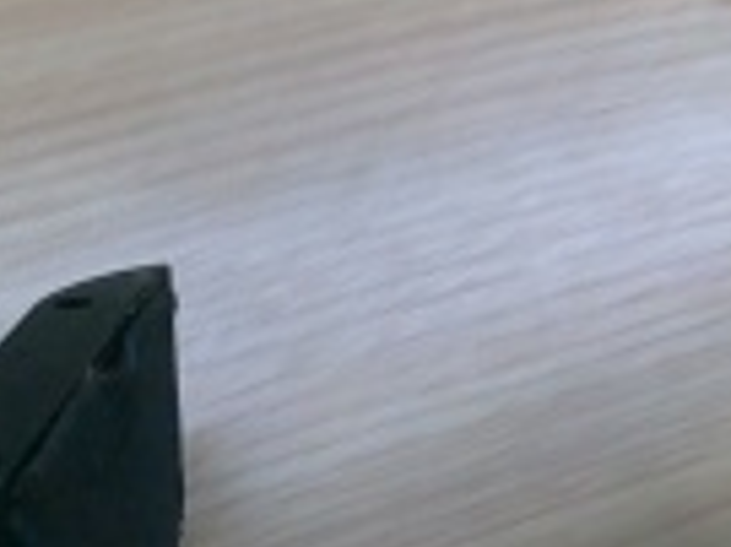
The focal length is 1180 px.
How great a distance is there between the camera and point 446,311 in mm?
122

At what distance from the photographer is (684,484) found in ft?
0.383

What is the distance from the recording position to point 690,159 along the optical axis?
132 mm

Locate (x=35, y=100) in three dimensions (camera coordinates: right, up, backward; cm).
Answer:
(-3.6, 1.9, -12.9)

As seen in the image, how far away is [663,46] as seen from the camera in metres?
0.137

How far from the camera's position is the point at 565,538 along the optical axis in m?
0.114

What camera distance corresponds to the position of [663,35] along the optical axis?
0.138 m

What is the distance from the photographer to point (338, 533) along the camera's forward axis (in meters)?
0.113

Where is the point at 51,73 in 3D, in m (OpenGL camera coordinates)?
(-0.034, 0.022, -0.130)

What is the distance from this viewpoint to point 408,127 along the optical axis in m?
0.131

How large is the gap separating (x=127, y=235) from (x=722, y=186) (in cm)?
6.5

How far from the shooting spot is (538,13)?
0.138 metres

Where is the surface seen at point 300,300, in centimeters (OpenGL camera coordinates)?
(-0.7, -0.3, -12.2)
